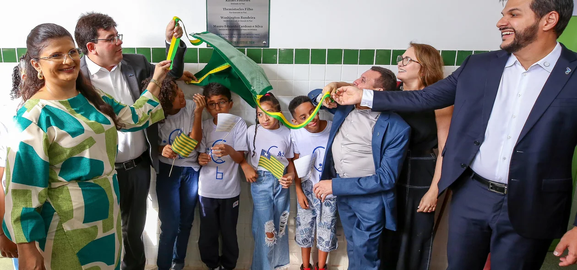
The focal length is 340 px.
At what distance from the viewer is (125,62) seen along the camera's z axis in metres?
2.30

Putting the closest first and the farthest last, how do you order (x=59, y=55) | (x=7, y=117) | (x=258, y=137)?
(x=59, y=55) < (x=7, y=117) < (x=258, y=137)

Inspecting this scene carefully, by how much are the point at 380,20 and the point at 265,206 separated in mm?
1619

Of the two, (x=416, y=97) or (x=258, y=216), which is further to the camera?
(x=258, y=216)

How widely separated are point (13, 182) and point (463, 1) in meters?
2.88

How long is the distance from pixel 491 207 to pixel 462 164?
25 cm

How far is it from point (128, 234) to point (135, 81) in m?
1.06

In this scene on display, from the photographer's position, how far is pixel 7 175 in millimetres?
1378

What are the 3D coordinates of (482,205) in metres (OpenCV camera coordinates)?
(0.99, 0.36, 1.73)

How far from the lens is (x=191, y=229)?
9.26 ft

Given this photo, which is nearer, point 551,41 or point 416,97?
point 551,41

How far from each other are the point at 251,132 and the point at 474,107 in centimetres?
148

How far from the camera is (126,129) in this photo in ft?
6.02

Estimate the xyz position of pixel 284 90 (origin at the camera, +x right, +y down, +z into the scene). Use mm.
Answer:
(-30, -345, 2641)

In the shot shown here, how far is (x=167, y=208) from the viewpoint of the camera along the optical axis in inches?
98.8

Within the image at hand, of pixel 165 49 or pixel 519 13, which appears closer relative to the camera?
pixel 519 13

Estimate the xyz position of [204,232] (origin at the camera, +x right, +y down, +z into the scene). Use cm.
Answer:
(-63, 74, 258)

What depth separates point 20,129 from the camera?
4.51 feet

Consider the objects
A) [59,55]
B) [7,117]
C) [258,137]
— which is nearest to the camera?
[59,55]

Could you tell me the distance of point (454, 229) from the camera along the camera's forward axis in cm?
187

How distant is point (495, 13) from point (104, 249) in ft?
9.63

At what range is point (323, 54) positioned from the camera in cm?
256

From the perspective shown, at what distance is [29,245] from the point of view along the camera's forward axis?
141cm
